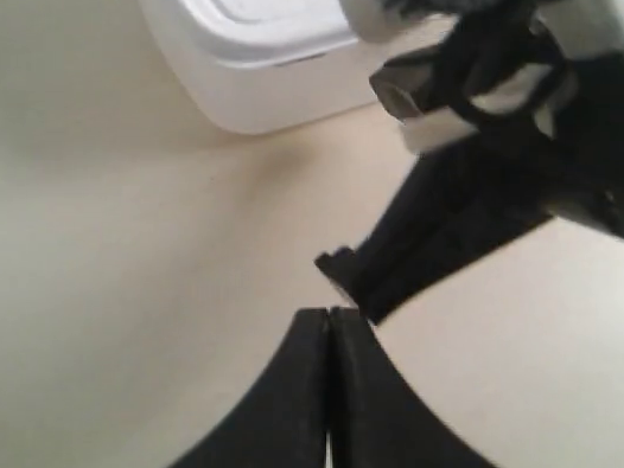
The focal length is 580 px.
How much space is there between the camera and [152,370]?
8.26 inches

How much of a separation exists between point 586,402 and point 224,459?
19.9 cm

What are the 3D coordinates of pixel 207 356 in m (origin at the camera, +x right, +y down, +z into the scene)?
(-0.038, 0.044, 0.215)

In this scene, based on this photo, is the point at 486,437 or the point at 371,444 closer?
the point at 371,444

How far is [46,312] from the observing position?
21.4cm

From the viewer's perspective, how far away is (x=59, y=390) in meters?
0.203

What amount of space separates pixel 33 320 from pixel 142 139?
0.278 ft

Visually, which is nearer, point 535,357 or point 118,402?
point 118,402

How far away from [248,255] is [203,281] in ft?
0.066

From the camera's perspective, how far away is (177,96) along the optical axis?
264 millimetres

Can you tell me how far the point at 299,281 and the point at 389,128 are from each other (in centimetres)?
9.0

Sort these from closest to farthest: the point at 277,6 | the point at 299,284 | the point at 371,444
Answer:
the point at 371,444 < the point at 299,284 < the point at 277,6

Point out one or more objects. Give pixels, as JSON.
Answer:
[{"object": "container", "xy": [248, 44]}]

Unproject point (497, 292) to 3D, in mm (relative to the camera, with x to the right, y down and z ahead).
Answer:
(77, 24, 242)

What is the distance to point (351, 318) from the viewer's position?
0.366 ft

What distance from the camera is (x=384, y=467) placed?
0.221 feet

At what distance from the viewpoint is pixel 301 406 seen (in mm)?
81

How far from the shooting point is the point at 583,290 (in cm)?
24.8
